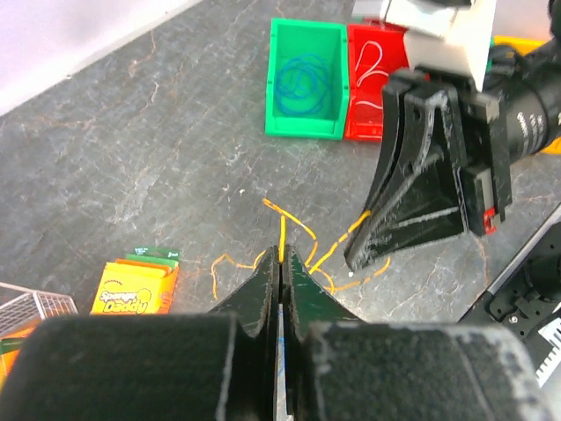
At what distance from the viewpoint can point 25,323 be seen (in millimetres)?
425

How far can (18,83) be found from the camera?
564 mm

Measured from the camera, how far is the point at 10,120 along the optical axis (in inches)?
21.72

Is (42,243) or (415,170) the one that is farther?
(42,243)

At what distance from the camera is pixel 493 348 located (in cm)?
3.2

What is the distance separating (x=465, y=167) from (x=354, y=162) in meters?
0.364

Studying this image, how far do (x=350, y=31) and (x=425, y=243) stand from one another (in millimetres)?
436

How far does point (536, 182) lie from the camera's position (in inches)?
21.97

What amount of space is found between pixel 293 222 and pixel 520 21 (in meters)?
0.528

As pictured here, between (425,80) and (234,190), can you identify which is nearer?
(425,80)

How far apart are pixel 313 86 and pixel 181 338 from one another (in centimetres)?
60.7

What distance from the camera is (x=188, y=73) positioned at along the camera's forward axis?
0.596 m

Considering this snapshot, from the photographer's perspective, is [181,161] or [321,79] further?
[321,79]

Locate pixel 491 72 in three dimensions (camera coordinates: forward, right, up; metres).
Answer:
(0.207, 0.129, 0.084)

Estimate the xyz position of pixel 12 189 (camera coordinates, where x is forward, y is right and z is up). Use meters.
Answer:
(0.515, -0.398, 0.031)

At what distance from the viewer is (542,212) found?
0.541 m

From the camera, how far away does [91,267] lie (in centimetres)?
48.3
